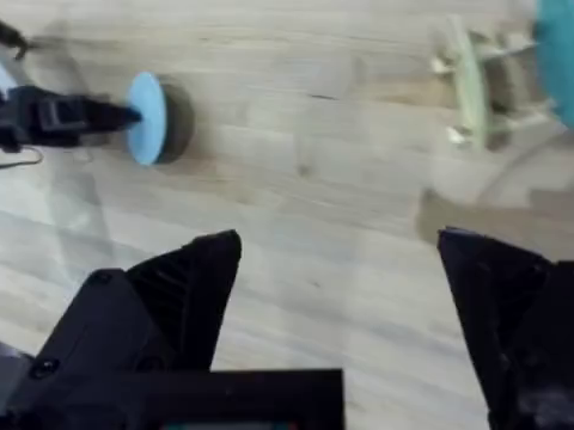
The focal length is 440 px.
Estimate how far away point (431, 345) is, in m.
0.459
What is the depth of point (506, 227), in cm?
42.4
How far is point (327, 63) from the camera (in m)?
0.480
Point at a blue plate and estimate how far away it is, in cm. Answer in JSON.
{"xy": [146, 137], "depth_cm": 55.5}
